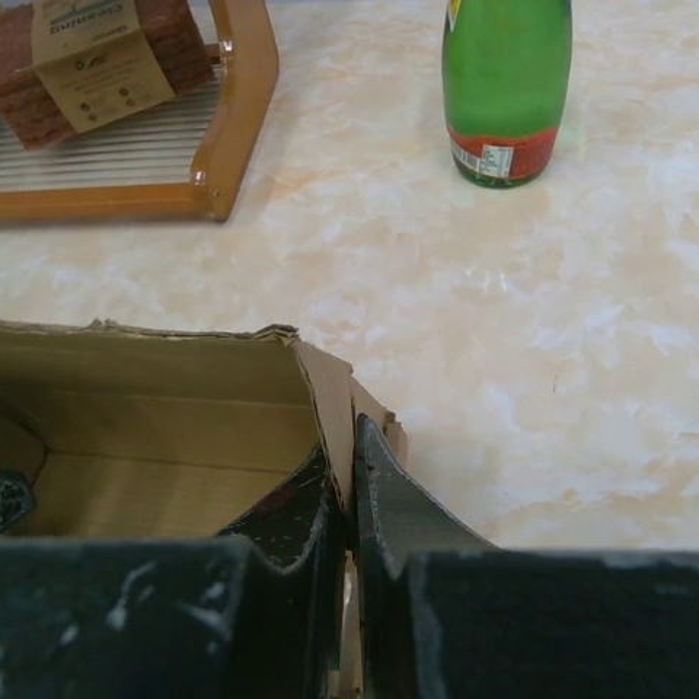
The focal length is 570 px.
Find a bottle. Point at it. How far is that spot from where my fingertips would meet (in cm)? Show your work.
Where the fingertips would meet: at (354, 431), depth ≈ 14.9 cm
Bottle: at (506, 47), depth ≈ 27.8 cm
Forward = object depth - fingertip depth = 27.8 - 14.9 = 12.9 cm
Right of the fingertips ≈ 7.1 cm
Down from the fingertips ≈ -17.1 cm
Distance = sqrt(forward^2 + right^2 + down^2) = sqrt(12.9^2 + 7.1^2 + (-17.1)^2) = 22.6 cm
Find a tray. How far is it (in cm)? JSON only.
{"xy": [175, 159], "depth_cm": 40.9}
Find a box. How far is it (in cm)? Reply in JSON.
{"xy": [143, 433], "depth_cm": 25.7}
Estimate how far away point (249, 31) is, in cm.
39.0
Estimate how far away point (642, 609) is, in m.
0.03
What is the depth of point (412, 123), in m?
0.40
